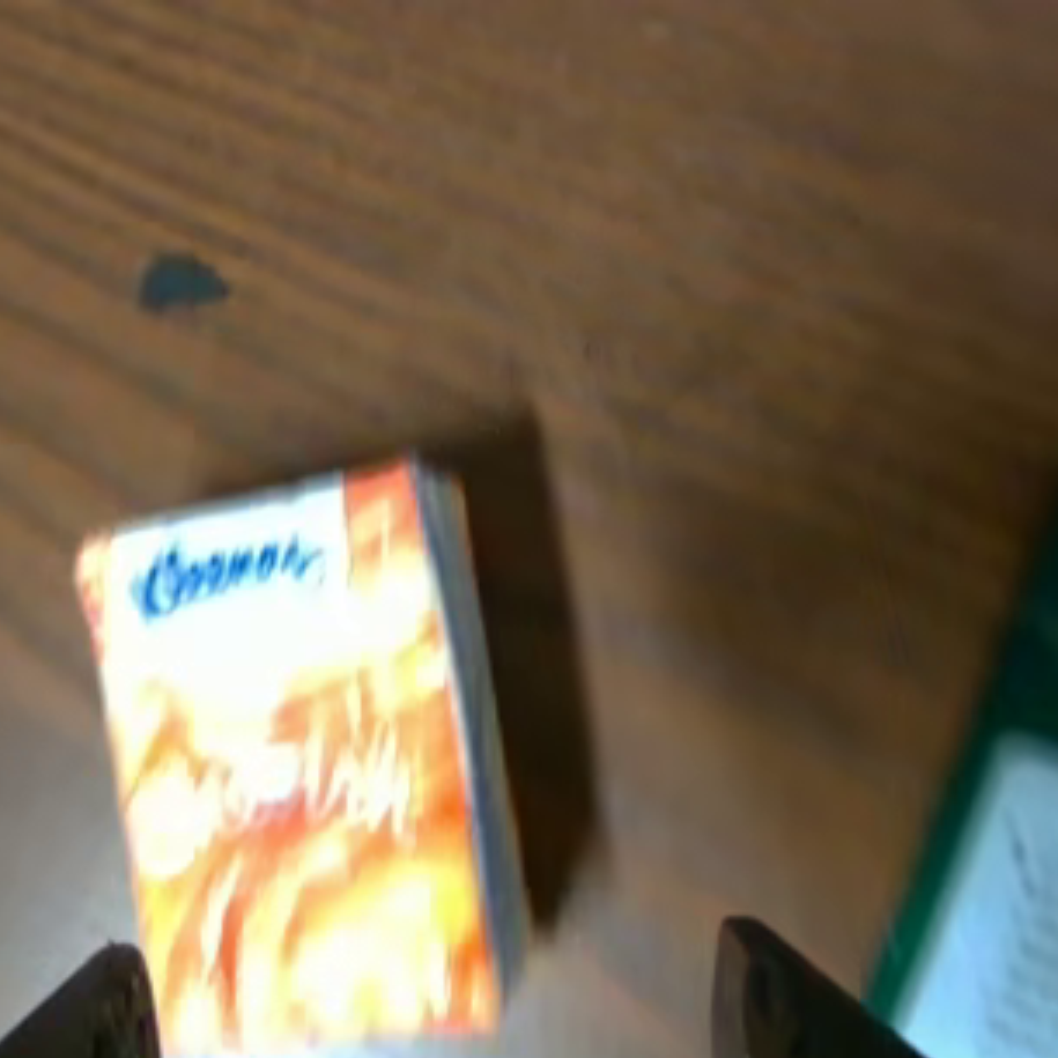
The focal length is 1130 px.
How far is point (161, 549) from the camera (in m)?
0.155
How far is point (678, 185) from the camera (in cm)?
16.5
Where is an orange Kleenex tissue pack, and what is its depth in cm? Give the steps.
Pixel: (282, 605)
Endpoints: (262, 495), (350, 1039)
Size in the image = √((350 - 262)² + (1039 - 495)²) = 551 px
Real size ≈ 7.3 cm
Distance = focal length · real size / size in the image = 1130 · 7.3 / 551 = 15.0 cm
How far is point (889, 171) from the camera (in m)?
0.158
